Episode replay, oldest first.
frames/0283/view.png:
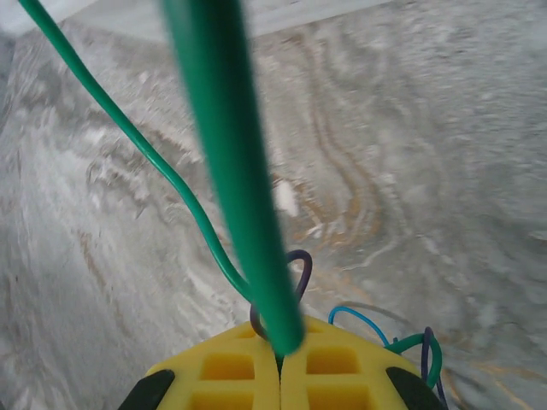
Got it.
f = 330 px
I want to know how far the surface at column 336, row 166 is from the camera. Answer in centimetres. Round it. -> 16 cm
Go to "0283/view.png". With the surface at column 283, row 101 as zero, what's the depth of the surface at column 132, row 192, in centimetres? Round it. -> 8 cm
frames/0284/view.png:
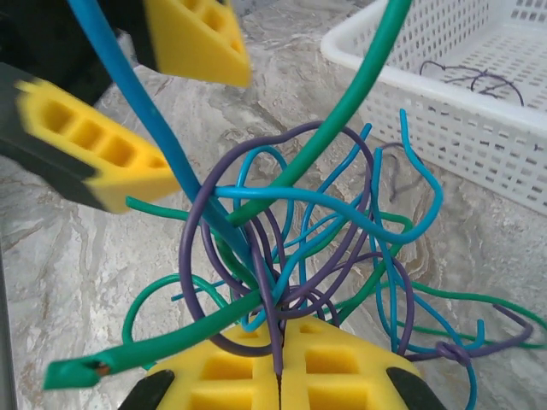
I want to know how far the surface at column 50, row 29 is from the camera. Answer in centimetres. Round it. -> 14 cm
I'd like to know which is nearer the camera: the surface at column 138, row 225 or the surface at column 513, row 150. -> The surface at column 513, row 150
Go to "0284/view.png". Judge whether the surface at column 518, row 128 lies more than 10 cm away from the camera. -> Yes
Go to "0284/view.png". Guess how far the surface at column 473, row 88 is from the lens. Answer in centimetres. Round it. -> 37 cm
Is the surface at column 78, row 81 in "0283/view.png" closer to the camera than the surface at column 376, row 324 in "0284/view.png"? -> No
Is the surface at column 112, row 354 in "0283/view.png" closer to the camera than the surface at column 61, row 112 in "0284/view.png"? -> No
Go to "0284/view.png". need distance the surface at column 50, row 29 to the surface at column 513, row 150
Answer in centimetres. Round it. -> 27 cm
